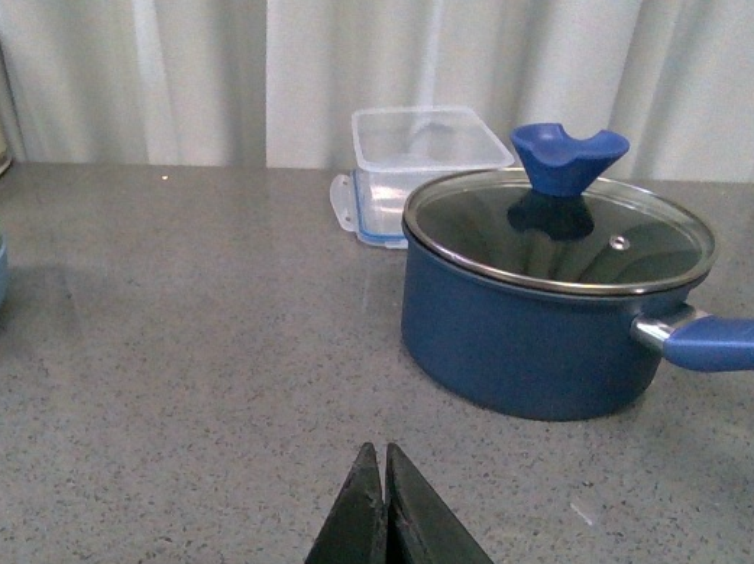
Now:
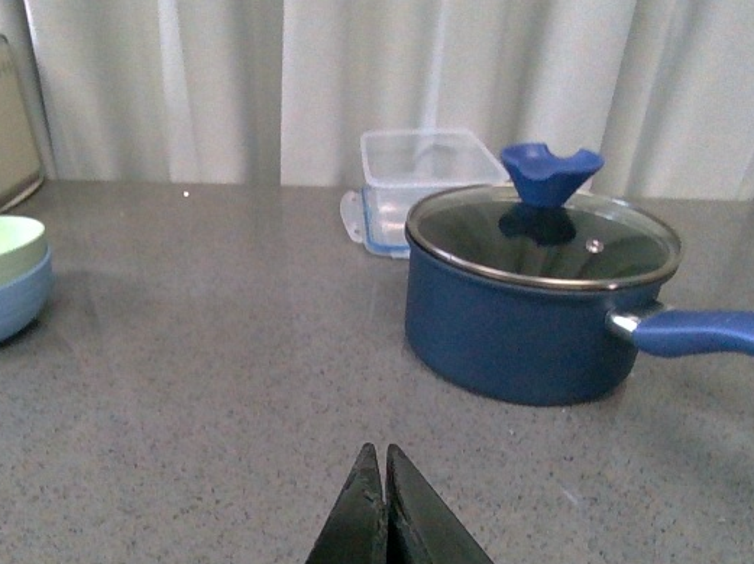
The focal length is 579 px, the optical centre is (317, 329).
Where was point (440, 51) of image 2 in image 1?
[437, 22]
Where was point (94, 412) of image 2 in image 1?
[52, 433]
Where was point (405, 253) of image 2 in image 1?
[402, 244]
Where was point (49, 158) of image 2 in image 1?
[17, 138]
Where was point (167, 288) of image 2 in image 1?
[140, 284]
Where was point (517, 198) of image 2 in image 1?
[527, 185]
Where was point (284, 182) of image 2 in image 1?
[270, 165]
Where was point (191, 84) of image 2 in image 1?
[168, 58]
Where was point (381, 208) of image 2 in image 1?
[374, 194]
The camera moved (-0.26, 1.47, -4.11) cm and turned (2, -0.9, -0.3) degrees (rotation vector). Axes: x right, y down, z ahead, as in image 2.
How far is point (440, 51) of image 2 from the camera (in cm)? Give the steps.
Match in image 1: (437, 22)
Lens distortion: small
Without the rotation = (437, 22) rotated by (-2, 0.9, 0.3) degrees = (446, 47)
Parallax in x = 446 - 440 = 6 px, too small to triangulate
Estimated depth ≈ 65.5 cm
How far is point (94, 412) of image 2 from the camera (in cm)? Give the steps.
Match in image 1: (52, 433)
Lens distortion: small
Without the rotation = (52, 433) rotated by (-2, 0.9, 0.3) degrees = (61, 452)
Parallax in y = 452 - 412 = 40 px
Pixels from centre = 452 - 329 = 123 px
Depth = (focal length × move down - pixels from centre × move ahead) / parallax = (579 × 1.47 - 123 × (-4.11)) / 40 = (851.13 - (-505.53)) / 40 = 1356.66 / 40 = 33.9 cm
